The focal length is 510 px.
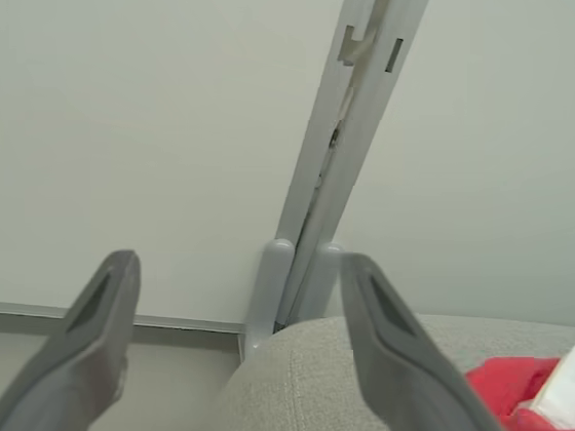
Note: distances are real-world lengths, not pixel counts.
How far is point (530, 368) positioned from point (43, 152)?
1.627 feet

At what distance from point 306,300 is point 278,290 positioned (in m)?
0.047

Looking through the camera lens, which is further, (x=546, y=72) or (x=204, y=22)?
(x=546, y=72)

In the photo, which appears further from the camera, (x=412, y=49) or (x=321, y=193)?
(x=321, y=193)

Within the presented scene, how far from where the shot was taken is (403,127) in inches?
23.73

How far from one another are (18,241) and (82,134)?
17.1 cm

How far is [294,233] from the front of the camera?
0.659 metres

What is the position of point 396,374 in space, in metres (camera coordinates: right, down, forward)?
(0.017, 0.026, 0.084)

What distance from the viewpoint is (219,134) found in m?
0.566

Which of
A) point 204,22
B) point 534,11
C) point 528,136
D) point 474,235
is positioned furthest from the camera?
point 474,235

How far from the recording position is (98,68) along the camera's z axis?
50.0cm

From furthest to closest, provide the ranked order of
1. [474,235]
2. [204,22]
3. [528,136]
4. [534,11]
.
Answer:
1. [474,235]
2. [528,136]
3. [534,11]
4. [204,22]

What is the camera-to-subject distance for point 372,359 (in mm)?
89

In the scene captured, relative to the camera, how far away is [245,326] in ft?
2.359

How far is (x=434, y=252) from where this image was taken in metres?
0.715

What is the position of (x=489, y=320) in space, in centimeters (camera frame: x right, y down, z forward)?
(16.9, 9.0, 45.1)

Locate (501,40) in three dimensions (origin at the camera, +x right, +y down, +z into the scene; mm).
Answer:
(224, -185, 565)

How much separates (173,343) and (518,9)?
612mm

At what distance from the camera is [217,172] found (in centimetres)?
59.1

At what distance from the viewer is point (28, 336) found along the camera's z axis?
687 millimetres

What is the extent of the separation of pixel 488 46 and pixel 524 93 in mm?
78

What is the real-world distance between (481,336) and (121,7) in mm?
433

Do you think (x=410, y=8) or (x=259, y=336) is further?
(x=259, y=336)
